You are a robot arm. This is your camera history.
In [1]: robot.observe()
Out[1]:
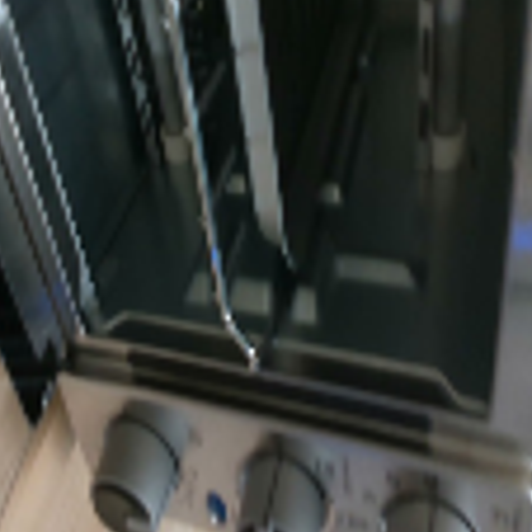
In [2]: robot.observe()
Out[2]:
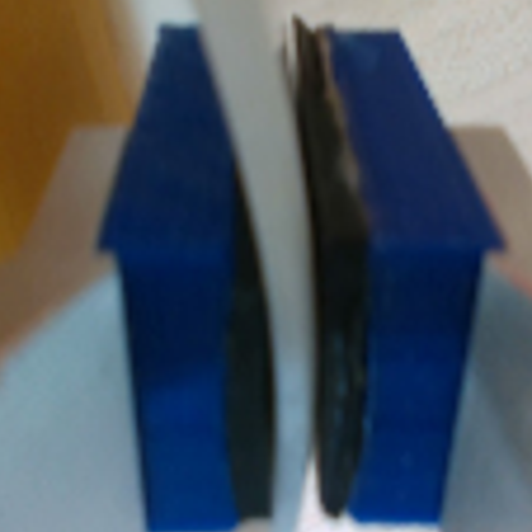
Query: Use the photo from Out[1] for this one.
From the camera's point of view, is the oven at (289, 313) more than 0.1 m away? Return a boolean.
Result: true
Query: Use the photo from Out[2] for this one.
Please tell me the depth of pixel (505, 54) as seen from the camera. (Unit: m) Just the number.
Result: 0.140
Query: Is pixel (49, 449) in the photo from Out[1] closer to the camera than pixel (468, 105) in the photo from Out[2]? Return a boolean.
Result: false
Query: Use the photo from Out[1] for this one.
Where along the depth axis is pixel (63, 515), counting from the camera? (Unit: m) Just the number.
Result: 0.290
